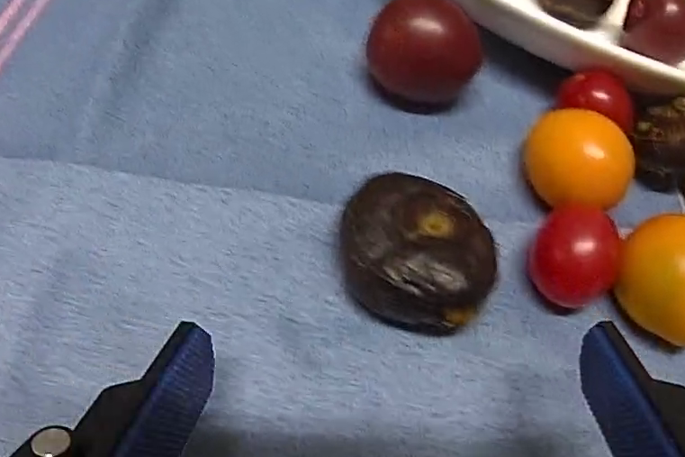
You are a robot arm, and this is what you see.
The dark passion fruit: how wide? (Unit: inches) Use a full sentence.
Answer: The real width of the dark passion fruit is roughly 1.7 inches.
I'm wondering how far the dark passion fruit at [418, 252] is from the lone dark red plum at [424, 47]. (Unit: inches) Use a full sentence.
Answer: The dark passion fruit lies at a distance from the lone dark red plum of about 3.1 inches.
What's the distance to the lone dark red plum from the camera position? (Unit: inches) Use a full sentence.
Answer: Along the camera's viewing axis, the lone dark red plum is 7.2 inches out.
